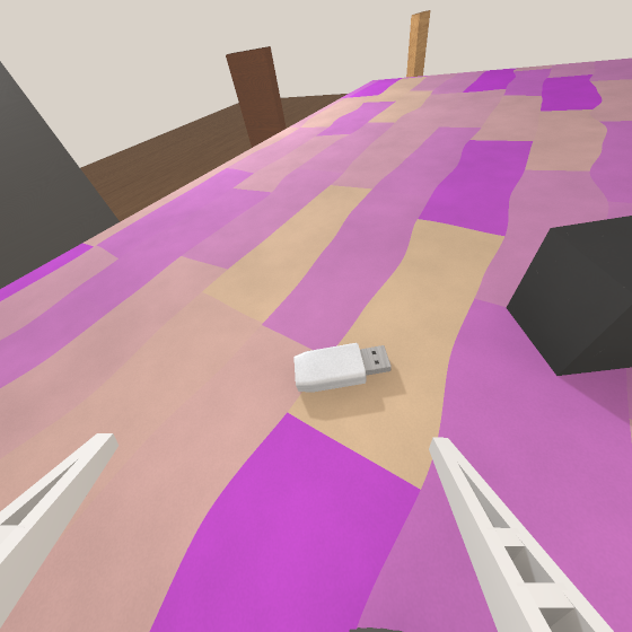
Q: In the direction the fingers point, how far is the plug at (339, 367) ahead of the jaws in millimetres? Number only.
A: 38
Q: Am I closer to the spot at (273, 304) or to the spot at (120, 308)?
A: spot at (273, 304)
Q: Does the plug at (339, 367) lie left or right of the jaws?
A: right
